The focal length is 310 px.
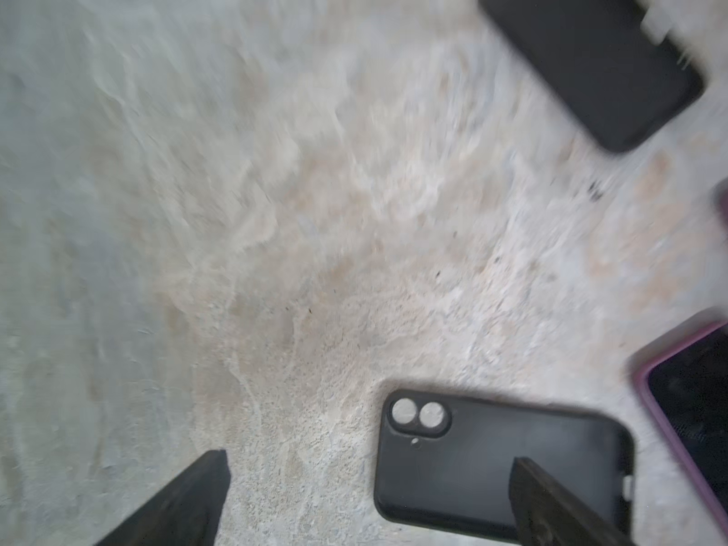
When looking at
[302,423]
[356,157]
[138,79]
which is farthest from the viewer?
[138,79]

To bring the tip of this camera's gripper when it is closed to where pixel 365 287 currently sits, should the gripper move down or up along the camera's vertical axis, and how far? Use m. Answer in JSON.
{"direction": "up", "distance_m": 0.046}

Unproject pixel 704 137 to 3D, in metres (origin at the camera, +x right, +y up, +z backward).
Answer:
(0.226, 0.084, -0.203)

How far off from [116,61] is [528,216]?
33.4cm

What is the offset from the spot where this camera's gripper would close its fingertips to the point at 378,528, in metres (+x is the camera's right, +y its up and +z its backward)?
(0.008, -0.096, -0.094)

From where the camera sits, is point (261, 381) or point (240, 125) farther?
point (240, 125)

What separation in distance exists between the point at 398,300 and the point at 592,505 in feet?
0.546

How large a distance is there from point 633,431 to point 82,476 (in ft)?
1.202

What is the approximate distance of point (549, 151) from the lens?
211 mm

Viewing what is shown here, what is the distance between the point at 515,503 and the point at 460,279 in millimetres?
136

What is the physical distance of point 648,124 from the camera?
203 millimetres

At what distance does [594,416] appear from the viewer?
0.183 metres

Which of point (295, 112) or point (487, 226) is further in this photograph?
point (295, 112)

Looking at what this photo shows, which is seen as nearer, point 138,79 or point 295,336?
point 295,336

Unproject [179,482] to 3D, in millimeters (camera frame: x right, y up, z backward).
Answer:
(-47, -50, -76)

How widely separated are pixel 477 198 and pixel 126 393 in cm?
27.5

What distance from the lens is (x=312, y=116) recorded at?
232 mm

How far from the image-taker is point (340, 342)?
0.672ft

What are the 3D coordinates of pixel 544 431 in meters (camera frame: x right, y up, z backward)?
(0.114, -0.093, -0.184)

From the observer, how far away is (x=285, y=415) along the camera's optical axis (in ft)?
0.659

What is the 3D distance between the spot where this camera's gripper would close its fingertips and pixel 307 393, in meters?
0.119

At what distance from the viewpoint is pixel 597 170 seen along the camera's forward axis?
0.206m

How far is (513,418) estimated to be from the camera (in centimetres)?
18.7

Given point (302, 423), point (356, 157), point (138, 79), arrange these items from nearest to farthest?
1. point (302, 423)
2. point (356, 157)
3. point (138, 79)

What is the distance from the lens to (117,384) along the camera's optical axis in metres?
0.215

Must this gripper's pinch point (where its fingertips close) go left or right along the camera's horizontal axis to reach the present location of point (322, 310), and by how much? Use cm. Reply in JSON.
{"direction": "left", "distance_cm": 3.0}

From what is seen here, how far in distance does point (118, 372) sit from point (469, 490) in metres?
0.250
